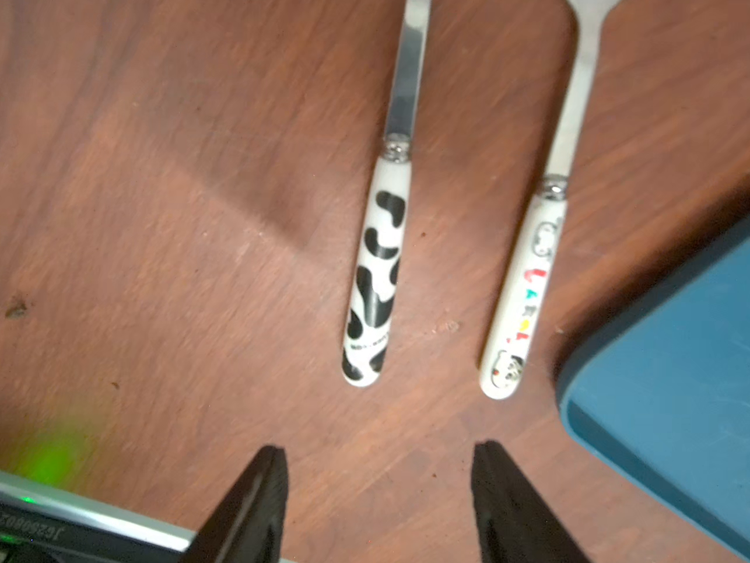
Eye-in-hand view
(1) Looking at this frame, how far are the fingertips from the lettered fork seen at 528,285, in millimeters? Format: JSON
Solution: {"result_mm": 67}
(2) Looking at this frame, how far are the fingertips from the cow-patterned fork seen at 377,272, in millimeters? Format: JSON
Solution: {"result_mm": 46}
